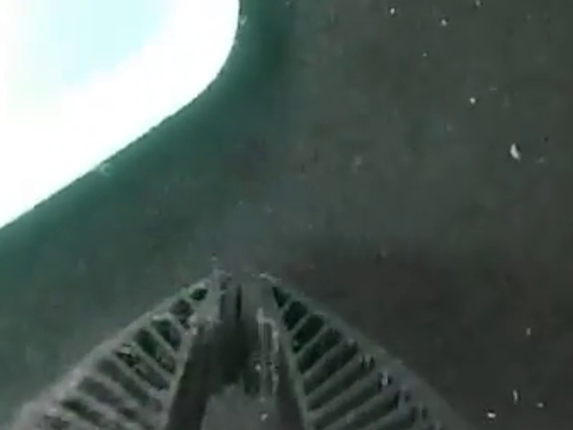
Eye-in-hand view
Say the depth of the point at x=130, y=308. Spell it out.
Six inches
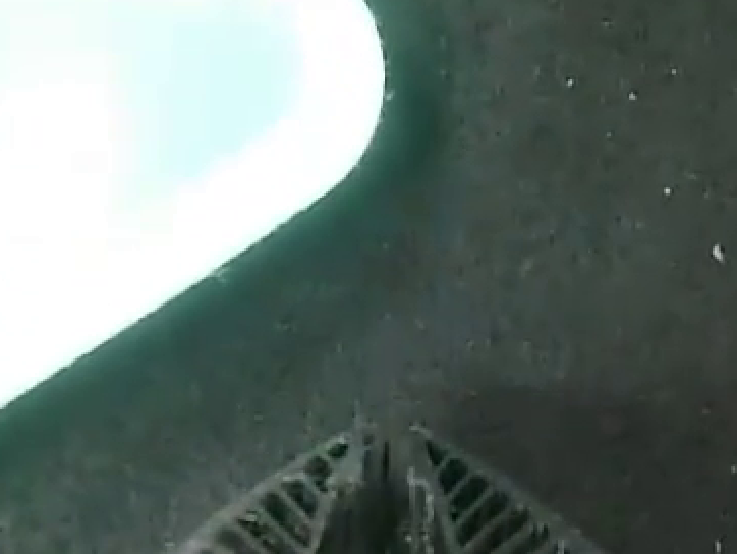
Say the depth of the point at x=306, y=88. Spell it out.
Six inches
